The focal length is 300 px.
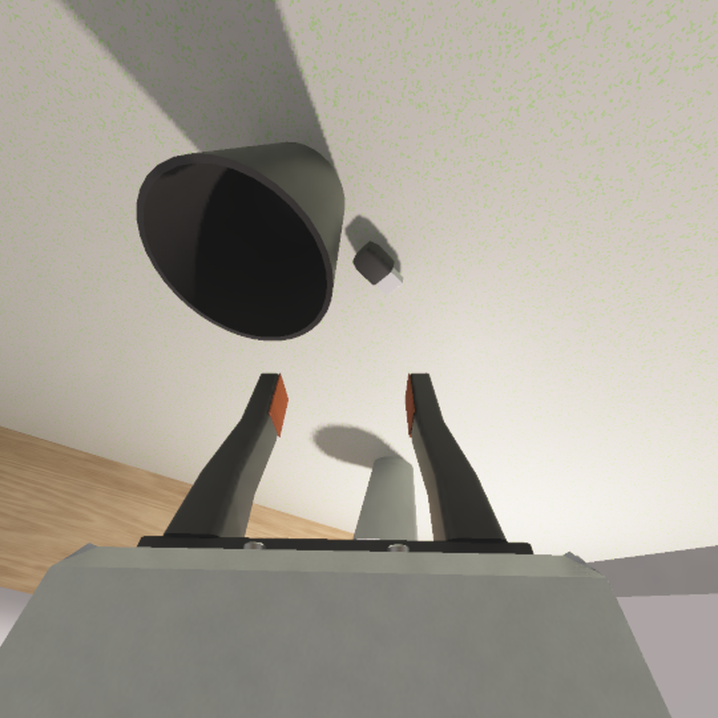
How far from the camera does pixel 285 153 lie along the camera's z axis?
144 millimetres

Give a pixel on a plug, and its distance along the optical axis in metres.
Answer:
[378,267], 0.210 metres

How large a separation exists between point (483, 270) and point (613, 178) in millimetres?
79

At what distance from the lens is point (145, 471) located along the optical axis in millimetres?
711

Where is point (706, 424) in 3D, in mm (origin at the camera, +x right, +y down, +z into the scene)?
(325, 61, 286)

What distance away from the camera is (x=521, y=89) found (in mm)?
146

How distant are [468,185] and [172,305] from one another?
27.9 centimetres

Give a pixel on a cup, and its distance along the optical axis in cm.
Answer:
[246, 236], 19.8 cm

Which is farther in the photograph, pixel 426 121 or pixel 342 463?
pixel 342 463

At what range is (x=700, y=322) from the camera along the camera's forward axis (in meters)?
0.215

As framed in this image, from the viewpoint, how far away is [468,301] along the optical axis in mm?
235

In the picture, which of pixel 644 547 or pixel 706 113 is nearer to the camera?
pixel 706 113

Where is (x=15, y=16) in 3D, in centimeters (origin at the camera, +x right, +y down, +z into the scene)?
(-18.4, -18.3, 15.9)

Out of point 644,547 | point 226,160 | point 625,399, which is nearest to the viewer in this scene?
point 226,160

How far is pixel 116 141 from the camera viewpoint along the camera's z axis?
0.195 m

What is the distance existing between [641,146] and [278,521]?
2.783 feet

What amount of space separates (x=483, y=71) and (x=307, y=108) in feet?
0.296

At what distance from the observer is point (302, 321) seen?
16.7 centimetres

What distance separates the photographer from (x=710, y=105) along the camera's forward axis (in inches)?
5.50
